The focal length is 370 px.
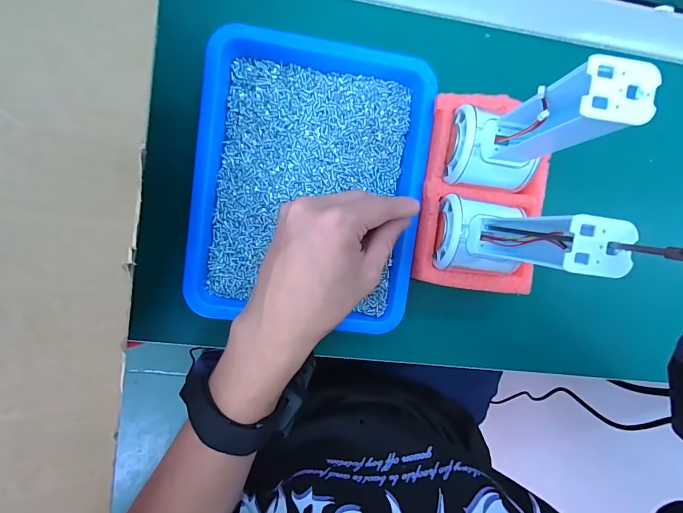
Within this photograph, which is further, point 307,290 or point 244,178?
point 244,178

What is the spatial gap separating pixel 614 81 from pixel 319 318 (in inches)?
6.99

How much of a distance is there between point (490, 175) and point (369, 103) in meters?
0.111

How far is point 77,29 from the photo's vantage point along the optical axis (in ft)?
0.510

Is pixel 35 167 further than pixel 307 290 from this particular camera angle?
No

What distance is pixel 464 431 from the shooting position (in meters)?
0.411

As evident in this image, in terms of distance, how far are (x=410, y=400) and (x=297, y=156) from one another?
0.914 ft

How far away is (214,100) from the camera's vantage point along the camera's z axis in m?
0.272

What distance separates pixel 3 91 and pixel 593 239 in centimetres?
25.2

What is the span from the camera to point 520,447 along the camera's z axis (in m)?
0.671

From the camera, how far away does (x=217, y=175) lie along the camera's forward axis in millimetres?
286

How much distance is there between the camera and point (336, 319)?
0.217 m

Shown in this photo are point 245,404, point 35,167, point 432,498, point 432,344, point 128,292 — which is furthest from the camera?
point 432,344

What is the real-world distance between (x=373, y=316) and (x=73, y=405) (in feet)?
0.662

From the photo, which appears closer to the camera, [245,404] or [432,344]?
[245,404]

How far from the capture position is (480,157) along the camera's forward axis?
0.824 feet

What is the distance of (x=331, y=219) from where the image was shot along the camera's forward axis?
193mm

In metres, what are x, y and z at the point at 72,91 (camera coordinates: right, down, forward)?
(-0.116, -0.072, 0.159)

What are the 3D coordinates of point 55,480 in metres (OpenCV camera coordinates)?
(-0.132, 0.103, 0.170)

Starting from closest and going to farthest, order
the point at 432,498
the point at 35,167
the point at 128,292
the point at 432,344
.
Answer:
the point at 35,167
the point at 128,292
the point at 432,498
the point at 432,344

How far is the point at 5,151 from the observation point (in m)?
0.147

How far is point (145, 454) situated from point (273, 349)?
0.156 metres

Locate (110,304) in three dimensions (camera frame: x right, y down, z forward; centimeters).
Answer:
(-11.0, 2.3, 17.4)
